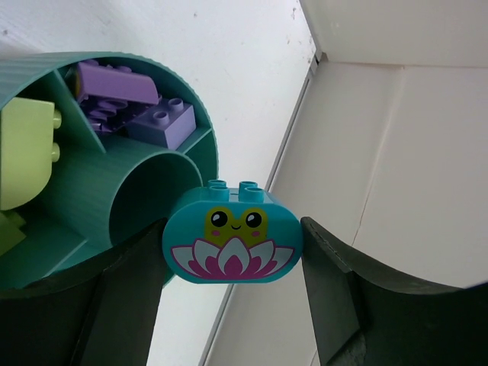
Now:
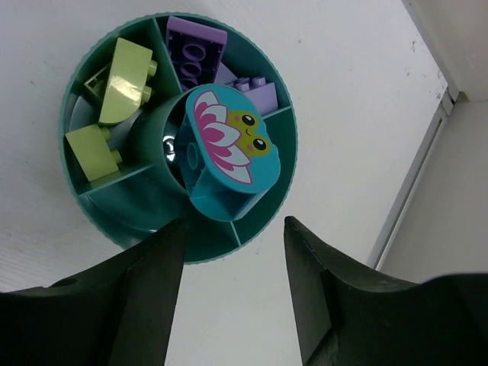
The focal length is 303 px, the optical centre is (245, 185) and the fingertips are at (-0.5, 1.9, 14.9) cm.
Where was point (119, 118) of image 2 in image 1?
[26, 199]
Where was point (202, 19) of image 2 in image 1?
[117, 58]
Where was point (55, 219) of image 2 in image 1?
out of view
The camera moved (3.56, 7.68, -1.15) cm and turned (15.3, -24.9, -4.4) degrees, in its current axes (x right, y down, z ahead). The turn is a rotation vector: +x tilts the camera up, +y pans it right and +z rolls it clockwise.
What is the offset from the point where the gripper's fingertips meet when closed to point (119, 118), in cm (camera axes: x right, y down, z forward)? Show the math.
Same point in image 1: (26, 199)
Lens distortion: small
Corrected for the turn = (26, 199) rotated by (-15.3, 24.9, 4.4) degrees = (179, 264)
Parallax in y = 264 - 118 = 146 px
Pixels from centre = 264 - 185 = 79 px
Depth = (focal length × move down - pixels from centre × move ahead) / parallax = (303 × 7.68 - 79 × (-1.15)) / 146 = (2327.04 - (-90.85)) / 146 = 2417.89 / 146 = 16.6 cm
Right of the camera = (x - centre x) × depth / focal length = (119 - 245) × 16.6 / 303 = -6.9 cm
Down from the camera = (y - centre y) × depth / focal length = (118 - 185) × 16.6 / 303 = -3.7 cm
Offset = (right, down, depth) - fingertips = (-6.9, -3.7, 16.6) - (-0.5, 1.9, 14.9) = (-6.4, -5.6, 1.7) cm
Would closing now pinch that exact spot? no
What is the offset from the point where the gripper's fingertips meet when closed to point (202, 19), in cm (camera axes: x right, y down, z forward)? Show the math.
Same point in image 1: (117, 58)
Lens distortion: small
Corrected for the turn = (117, 58) rotated by (-15.3, 24.9, 4.4) degrees = (265, 149)
Parallax in y = 149 - 19 = 130 px
Pixels from centre = 149 - 185 = -36 px
Depth = (focal length × move down - pixels from centre × move ahead) / parallax = (303 × 7.68 - (-36) × (-1.15)) / 130 = (2327.04 - 41.4) / 130 = 2285.64 / 130 = 17.6 cm
Right of the camera ≈ -2.6 cm
Down from the camera ≈ -9.8 cm
Offset = (right, down, depth) - fingertips = (-2.6, -9.8, 17.6) - (-0.5, 1.9, 14.9) = (-2.1, -11.7, 2.7) cm
Would closing now pinch that exact spot? no
